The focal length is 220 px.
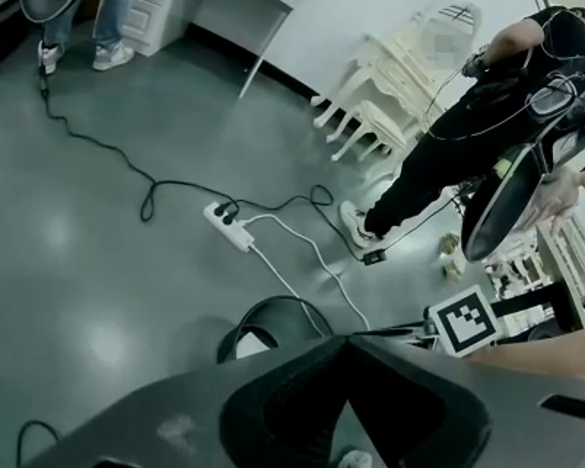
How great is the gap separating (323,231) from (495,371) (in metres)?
0.982

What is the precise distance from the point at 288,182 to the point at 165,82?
81.2cm

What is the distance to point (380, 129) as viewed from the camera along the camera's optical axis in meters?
1.151

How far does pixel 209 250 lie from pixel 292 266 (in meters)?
0.305

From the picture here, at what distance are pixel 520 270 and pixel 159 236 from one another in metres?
3.596

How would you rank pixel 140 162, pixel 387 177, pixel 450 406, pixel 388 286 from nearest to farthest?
pixel 450 406, pixel 140 162, pixel 388 286, pixel 387 177

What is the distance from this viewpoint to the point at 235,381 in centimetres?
6.9

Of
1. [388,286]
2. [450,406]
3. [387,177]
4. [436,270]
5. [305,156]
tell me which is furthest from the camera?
[387,177]

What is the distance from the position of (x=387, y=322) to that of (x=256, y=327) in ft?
2.123

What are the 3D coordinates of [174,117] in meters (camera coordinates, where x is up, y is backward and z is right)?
(0.495, -0.876, -0.531)

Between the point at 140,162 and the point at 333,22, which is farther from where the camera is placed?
the point at 333,22

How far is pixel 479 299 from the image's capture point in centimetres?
18.3

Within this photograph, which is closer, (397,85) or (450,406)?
(450,406)

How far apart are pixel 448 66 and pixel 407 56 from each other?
471 mm

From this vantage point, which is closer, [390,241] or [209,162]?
[209,162]

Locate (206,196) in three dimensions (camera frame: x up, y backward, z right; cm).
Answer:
(13.4, -79.3, -31.2)

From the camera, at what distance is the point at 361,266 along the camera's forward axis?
3.443ft

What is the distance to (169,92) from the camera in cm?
92.6

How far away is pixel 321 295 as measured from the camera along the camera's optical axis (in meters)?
0.843

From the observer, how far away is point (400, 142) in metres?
1.214

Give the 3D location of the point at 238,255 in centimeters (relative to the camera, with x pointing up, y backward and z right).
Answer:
(-7.3, -75.1, -18.2)

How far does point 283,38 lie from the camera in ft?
4.262

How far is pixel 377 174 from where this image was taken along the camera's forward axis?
172.8 centimetres
